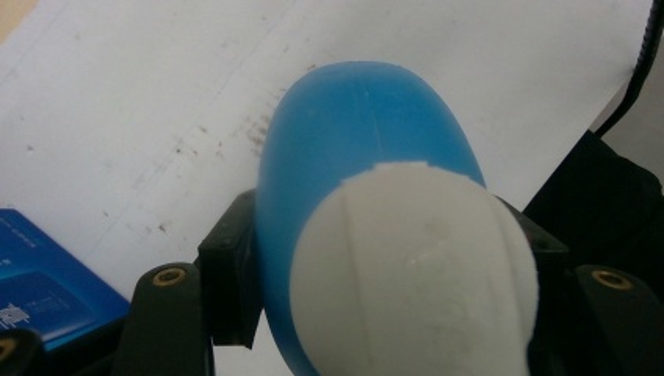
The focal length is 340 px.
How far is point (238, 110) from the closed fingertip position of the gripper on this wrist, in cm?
25.5

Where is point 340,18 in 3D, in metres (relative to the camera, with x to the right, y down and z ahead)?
(0.008, -0.168, 0.333)

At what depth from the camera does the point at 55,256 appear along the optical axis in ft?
1.02

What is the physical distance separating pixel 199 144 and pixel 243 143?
0.04 meters

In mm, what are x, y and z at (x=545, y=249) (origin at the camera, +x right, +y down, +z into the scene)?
(46, 13, 73)

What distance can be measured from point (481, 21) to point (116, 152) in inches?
15.01

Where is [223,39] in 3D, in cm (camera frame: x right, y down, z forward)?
(-10.8, -14.7, 33.5)

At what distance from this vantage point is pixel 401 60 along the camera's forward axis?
1.085 ft

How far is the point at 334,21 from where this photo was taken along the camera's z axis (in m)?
0.33

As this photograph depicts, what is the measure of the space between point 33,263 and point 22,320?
2.70 inches

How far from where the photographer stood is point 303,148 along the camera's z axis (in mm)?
81

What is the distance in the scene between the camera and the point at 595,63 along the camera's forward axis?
327mm

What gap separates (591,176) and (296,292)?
1.572ft

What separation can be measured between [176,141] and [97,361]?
300mm

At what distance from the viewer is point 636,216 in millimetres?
383

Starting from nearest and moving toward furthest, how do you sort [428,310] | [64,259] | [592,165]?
[428,310] < [64,259] < [592,165]

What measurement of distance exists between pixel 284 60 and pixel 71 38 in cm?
21.7

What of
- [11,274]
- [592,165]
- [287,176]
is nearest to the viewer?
[287,176]

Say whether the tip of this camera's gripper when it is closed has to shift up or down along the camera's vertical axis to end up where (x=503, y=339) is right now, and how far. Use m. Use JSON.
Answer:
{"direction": "down", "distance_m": 0.017}

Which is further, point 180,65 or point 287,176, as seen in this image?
point 180,65

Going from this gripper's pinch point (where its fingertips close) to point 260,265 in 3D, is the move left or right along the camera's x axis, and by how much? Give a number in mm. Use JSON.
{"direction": "left", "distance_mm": 27}

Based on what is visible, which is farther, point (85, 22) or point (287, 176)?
point (85, 22)

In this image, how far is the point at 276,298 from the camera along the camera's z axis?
0.08 meters

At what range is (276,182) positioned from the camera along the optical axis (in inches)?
3.19

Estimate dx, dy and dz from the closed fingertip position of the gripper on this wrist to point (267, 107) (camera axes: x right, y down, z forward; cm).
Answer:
(-7.3, -8.6, 21.8)

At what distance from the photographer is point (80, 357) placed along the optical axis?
63mm

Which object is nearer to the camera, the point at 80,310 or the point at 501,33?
the point at 80,310
